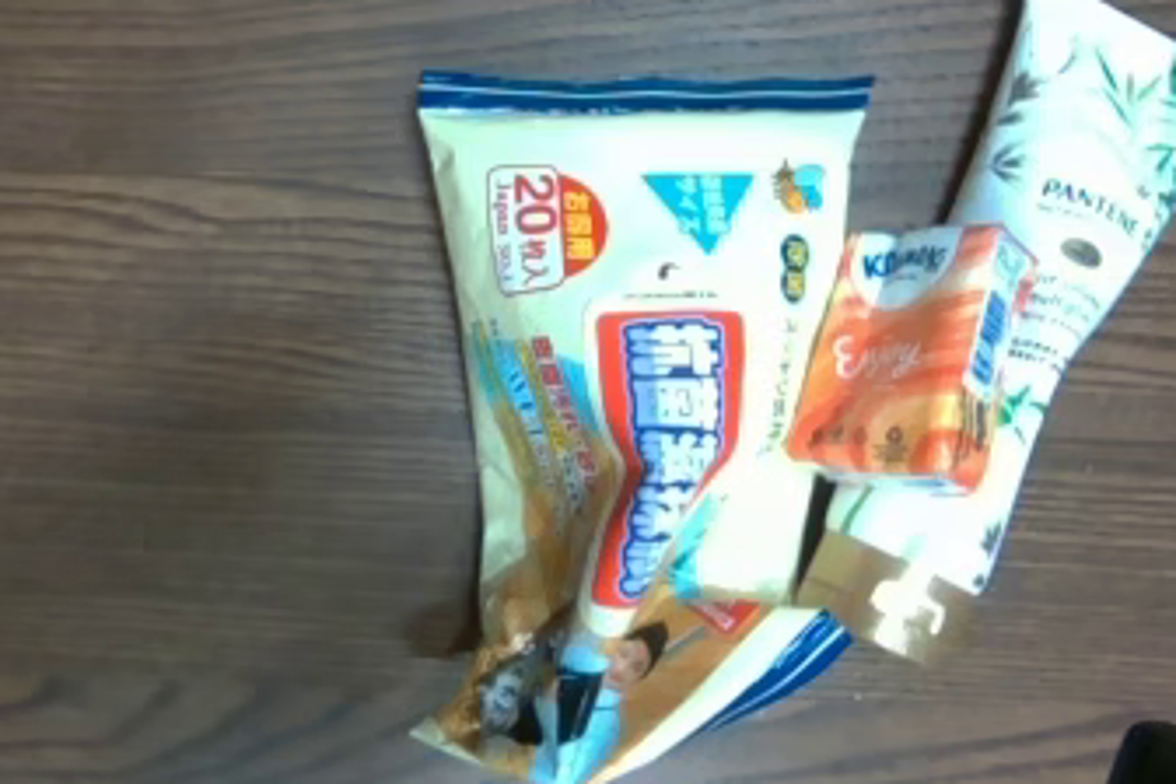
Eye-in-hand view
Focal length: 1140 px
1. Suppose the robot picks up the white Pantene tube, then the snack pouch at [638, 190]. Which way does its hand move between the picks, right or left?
Left
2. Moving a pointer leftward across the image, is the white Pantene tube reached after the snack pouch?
No
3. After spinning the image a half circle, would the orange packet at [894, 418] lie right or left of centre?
Left
